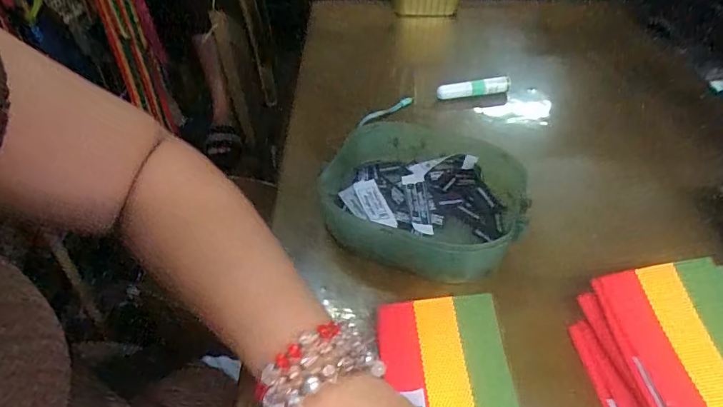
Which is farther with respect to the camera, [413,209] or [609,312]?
[413,209]

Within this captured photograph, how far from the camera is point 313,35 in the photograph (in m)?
0.93

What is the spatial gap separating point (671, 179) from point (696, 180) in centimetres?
1.9

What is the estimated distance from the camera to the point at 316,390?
22.0 centimetres

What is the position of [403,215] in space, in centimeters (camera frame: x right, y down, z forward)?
(3.6, 1.0, 39.6)

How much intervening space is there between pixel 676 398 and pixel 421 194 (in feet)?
0.75

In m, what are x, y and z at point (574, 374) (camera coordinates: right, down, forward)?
(0.146, 0.117, 0.314)

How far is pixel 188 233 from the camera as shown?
282 millimetres

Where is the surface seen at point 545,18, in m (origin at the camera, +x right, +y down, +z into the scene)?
(0.349, -0.350, 0.872)

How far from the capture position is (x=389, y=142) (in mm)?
443

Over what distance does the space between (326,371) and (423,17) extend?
24.92 inches

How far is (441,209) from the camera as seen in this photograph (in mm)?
409

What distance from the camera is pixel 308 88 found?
102.8 cm

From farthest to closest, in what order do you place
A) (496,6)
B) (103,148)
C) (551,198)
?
1. (496,6)
2. (551,198)
3. (103,148)

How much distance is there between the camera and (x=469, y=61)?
32.45 inches

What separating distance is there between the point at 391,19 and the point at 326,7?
198 millimetres

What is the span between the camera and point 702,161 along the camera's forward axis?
44.1cm

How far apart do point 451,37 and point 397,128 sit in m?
0.42

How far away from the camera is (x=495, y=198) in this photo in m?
0.41

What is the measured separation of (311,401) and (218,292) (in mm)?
88

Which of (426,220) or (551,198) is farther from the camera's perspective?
(551,198)

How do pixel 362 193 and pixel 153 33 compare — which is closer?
pixel 362 193

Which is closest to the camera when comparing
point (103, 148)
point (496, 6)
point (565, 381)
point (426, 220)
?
point (103, 148)
